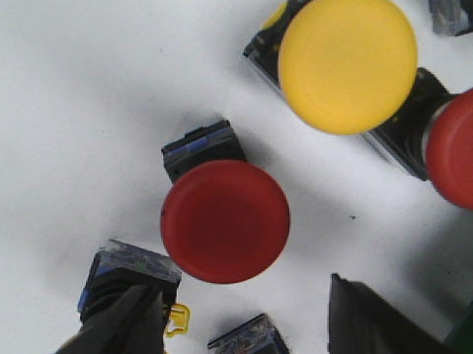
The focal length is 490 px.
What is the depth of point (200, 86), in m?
0.203
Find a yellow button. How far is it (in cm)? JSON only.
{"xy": [348, 52], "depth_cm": 13.1}
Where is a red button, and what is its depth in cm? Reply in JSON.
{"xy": [225, 216], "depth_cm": 14.1}
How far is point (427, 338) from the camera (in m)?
0.089
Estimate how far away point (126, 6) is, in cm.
19.1
